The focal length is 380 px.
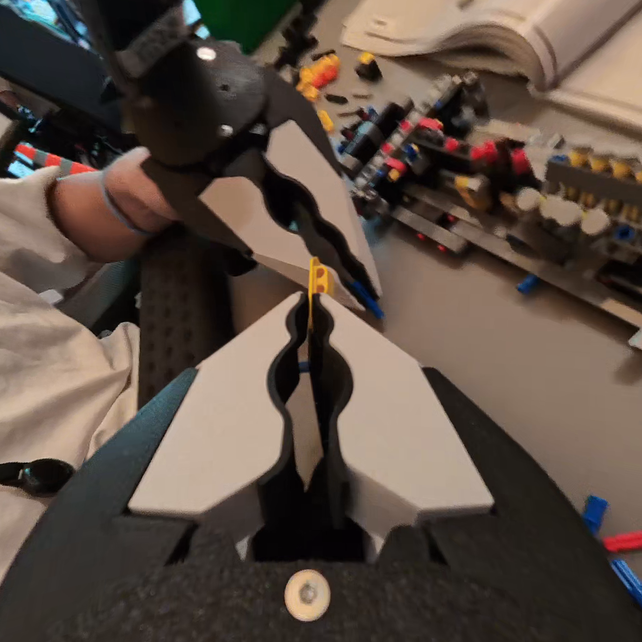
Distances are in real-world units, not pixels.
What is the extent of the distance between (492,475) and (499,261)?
143mm

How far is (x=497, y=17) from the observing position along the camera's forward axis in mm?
201

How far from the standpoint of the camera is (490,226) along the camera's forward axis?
18.8 cm

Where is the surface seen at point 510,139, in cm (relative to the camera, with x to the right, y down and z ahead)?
(9.8, -9.4, 20.1)

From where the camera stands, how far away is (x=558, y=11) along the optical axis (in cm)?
18.7

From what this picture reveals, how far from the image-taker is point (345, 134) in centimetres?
25.8

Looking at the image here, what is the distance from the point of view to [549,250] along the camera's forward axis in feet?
0.534

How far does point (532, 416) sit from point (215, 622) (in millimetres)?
144

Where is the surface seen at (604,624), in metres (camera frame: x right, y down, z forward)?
(0.038, 0.041, 0.049)

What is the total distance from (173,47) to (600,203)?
0.207 metres

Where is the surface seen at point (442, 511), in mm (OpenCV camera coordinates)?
(20, 32, 63)

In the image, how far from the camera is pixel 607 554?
121 millimetres

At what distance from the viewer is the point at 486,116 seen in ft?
0.752

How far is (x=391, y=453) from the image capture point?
0.239ft

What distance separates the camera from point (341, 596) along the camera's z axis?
0.048 meters

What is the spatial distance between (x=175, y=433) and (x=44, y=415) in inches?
11.64

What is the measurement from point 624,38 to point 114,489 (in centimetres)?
28.2
